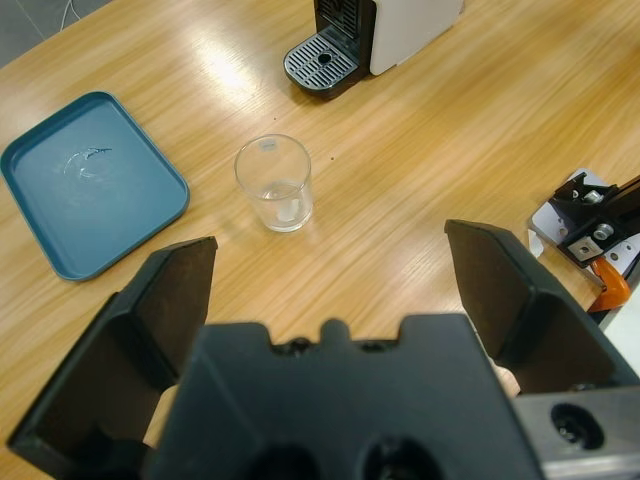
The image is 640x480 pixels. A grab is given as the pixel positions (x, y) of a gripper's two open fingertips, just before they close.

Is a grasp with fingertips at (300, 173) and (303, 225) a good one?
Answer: Yes

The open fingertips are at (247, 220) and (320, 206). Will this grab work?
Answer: No

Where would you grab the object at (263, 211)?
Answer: [[244, 218], [324, 196]]

